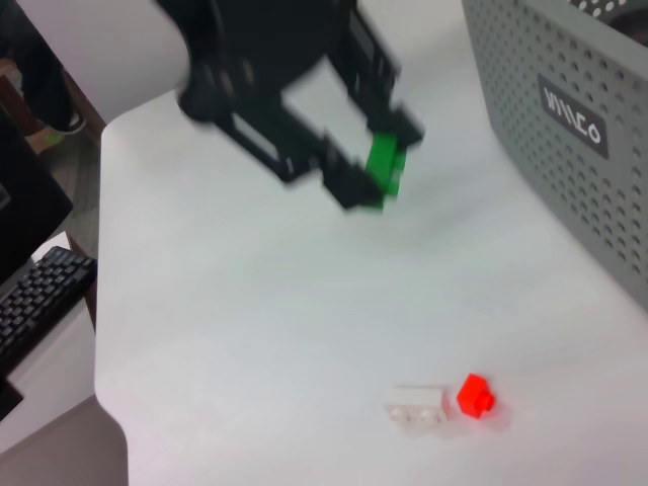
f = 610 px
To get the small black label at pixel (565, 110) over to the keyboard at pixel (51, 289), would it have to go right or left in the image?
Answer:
left
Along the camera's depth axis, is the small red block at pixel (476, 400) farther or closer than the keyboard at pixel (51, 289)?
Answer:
closer
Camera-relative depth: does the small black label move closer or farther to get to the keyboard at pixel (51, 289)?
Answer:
farther
